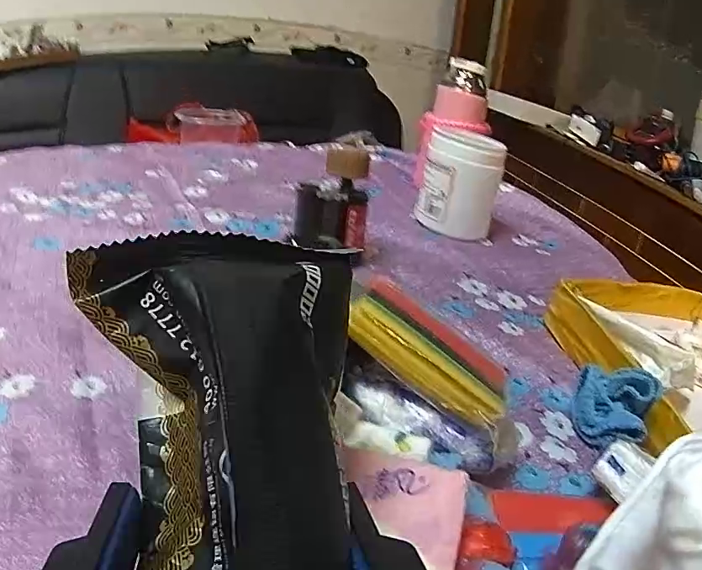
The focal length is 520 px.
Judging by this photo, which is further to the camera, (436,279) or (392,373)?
(436,279)

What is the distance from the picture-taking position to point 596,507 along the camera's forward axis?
21.2 cm

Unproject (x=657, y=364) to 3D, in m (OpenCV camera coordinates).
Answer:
(0.229, 0.047, 0.329)

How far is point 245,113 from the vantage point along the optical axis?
4.935ft

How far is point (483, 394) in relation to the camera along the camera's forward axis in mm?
218

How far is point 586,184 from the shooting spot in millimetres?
1199

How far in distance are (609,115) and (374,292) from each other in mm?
1478

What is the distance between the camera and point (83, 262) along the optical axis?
10.8 cm

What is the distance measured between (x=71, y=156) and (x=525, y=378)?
0.592 meters

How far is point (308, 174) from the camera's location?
25.58 inches

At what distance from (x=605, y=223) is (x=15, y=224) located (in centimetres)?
119.0

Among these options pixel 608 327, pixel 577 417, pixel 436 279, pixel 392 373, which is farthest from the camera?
pixel 436 279

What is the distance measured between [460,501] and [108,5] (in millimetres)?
1760

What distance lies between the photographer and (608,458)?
211 mm

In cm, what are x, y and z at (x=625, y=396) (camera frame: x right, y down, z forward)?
(16.5, 5.7, 27.0)

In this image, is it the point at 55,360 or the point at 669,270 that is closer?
the point at 55,360

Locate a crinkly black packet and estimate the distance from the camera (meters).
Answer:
[236, 468], 0.082 meters

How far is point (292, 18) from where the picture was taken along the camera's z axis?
1.670 m
